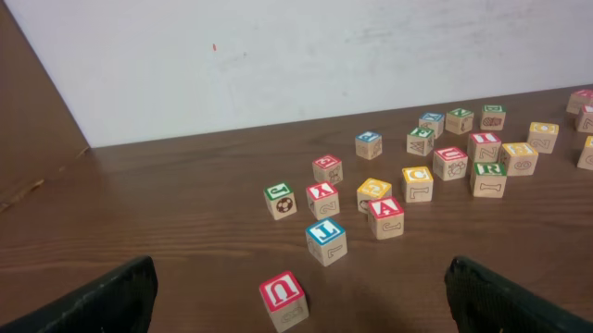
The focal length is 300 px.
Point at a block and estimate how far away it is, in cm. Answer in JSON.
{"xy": [281, 290], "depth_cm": 24.7}
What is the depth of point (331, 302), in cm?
26.4
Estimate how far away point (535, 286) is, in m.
0.247
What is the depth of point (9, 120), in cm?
52.3
